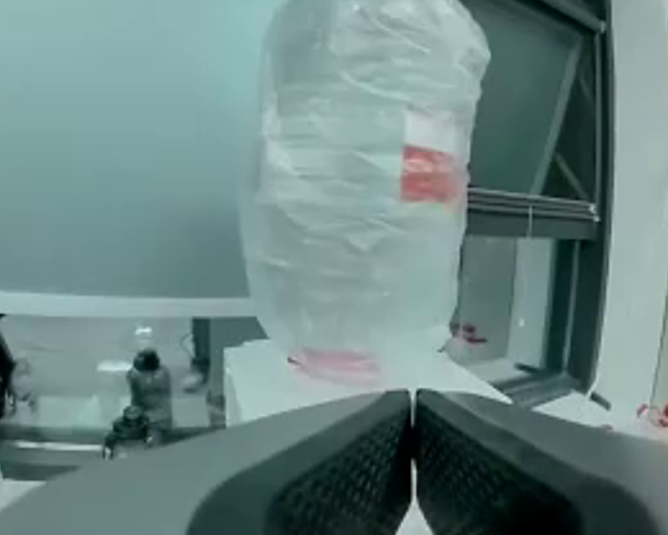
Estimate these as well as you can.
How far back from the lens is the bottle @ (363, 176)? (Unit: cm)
36.2 cm

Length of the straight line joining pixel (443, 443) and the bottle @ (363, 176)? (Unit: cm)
29.7 cm

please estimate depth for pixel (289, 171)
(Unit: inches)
14.9 in

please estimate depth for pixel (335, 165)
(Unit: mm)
364 mm

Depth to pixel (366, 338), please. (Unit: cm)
39.0 cm

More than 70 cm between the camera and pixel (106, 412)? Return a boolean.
true

